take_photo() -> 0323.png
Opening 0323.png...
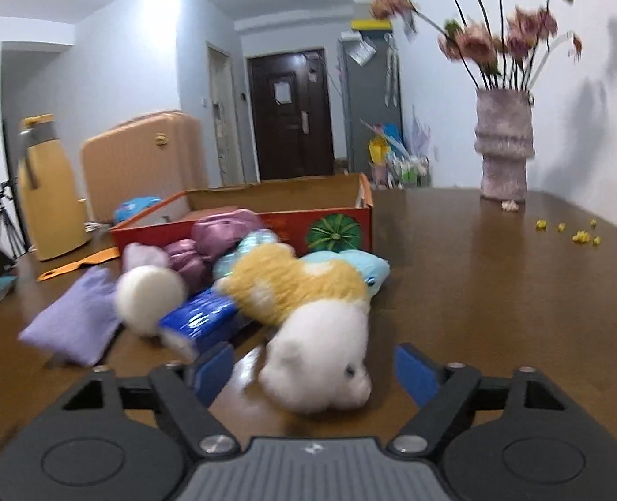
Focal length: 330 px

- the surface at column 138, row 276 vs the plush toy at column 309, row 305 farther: the surface at column 138, row 276
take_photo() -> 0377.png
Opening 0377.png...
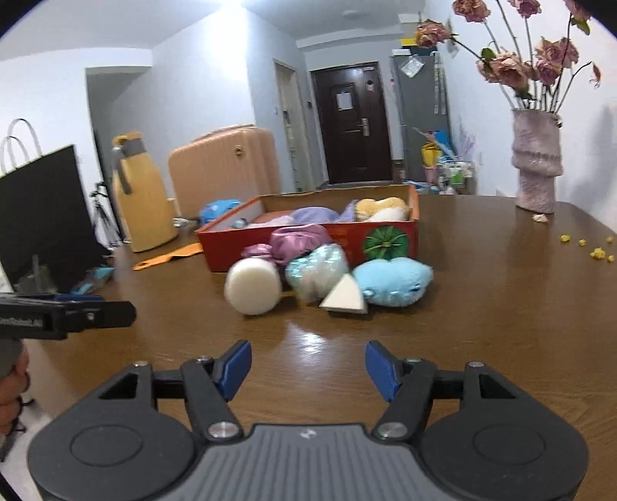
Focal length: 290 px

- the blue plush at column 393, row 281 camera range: 279 millimetres
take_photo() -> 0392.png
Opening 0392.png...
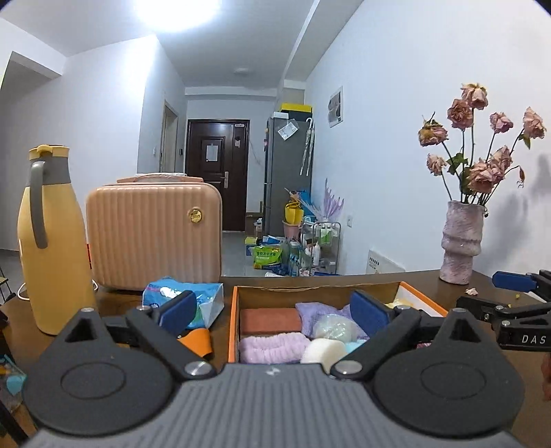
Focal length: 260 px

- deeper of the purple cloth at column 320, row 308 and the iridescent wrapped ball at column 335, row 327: the purple cloth
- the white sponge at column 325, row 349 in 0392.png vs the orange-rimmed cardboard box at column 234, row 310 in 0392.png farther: the orange-rimmed cardboard box
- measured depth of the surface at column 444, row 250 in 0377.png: 396 millimetres
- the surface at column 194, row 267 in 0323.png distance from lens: 317 millimetres
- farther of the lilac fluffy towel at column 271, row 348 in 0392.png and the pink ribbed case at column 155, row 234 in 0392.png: the pink ribbed case
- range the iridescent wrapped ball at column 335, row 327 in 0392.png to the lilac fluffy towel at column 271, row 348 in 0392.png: 92 millimetres
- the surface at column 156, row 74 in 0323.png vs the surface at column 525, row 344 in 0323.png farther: the surface at column 156, row 74 in 0323.png
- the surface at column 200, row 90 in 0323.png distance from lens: 3005 millimetres
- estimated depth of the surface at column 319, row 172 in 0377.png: 4752 millimetres
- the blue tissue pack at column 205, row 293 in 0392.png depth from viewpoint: 419 millimetres
